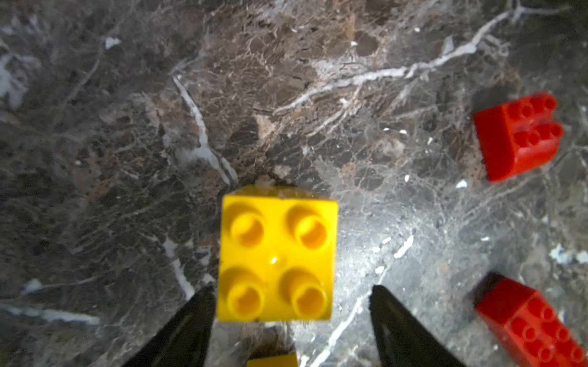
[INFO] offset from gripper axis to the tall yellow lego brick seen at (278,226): 0 cm to the left, 5 cm up
